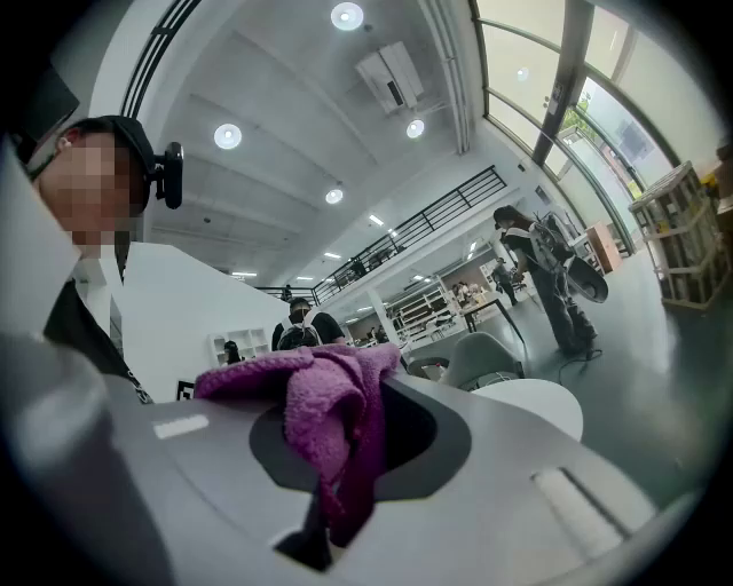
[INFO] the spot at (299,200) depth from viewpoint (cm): 460.9
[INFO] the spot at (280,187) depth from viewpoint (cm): 405.5
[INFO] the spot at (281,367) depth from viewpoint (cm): 7.9
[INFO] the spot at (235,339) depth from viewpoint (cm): 243.0
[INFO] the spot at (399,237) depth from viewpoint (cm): 535.5
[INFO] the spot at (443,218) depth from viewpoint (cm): 437.7
